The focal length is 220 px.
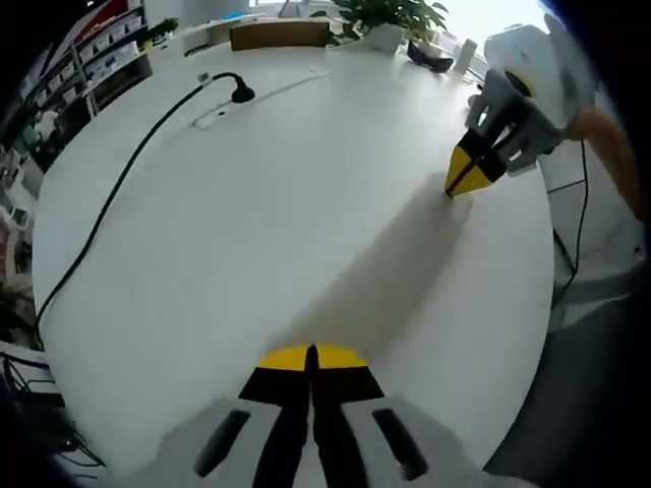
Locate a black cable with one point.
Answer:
[109,202]

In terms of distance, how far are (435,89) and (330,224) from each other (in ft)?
1.703

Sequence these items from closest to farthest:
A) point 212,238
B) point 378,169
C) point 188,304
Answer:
1. point 188,304
2. point 212,238
3. point 378,169

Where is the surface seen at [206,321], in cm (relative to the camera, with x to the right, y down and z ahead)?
(-8.8, 5.9, 14.7)

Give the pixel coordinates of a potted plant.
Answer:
[392,15]

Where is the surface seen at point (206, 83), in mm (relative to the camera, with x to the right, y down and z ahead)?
(-150, -221, 198)

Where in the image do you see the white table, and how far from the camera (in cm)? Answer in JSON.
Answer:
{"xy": [254, 203], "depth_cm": 19.1}

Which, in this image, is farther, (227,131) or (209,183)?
(227,131)

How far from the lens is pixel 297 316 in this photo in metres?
0.156

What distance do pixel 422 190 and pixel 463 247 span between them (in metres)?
0.078

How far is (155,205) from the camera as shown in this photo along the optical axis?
18.3cm

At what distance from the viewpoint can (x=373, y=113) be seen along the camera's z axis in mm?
273

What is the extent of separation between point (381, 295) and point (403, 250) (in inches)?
1.86

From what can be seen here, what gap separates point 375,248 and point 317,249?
0.051 metres

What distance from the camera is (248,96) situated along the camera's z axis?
0.260 m

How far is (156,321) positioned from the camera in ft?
0.458

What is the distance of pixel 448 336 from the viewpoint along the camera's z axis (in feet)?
0.510

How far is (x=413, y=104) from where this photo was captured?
12.24 inches

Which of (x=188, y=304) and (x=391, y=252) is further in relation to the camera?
(x=391, y=252)

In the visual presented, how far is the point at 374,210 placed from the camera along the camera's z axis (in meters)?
0.199
